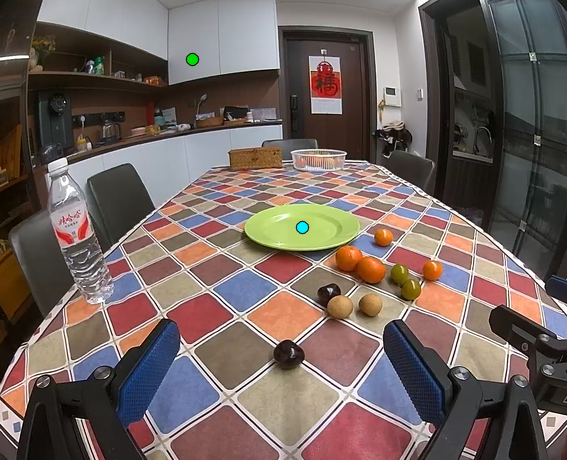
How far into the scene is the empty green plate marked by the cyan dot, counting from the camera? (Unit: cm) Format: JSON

{"value_cm": 49.7}

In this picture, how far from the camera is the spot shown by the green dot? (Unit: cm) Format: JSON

{"value_cm": 173.6}

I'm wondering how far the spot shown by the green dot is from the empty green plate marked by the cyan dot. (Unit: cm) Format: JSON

{"value_cm": 215.8}

